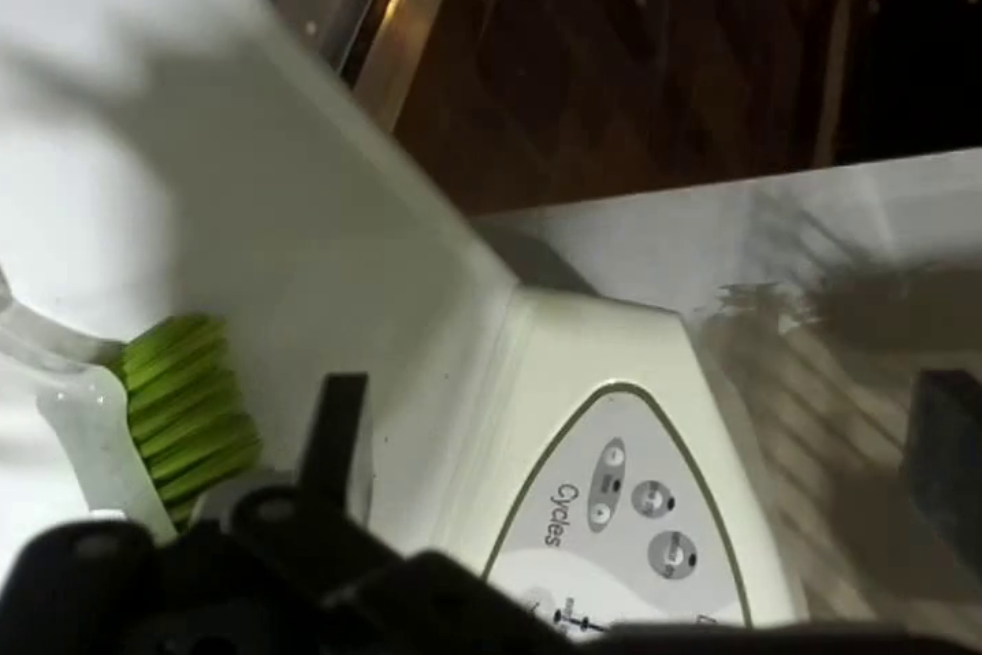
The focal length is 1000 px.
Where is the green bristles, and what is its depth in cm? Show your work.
Pixel: (183, 416)
Endpoints: (131, 436), (243, 401)
Span in the image = sqrt((243 - 131)^2 + (436 - 401)^2) = 117 px
Physical span: about 4.6 cm
Depth = focal length * physical span / span in the image = 1000 * 4.6 / 117 = 39.3 cm
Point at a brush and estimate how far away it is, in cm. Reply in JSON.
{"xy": [34, 348], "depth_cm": 33.6}
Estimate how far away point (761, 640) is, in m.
0.095
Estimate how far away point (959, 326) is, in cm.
75.0
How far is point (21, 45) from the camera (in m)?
0.339
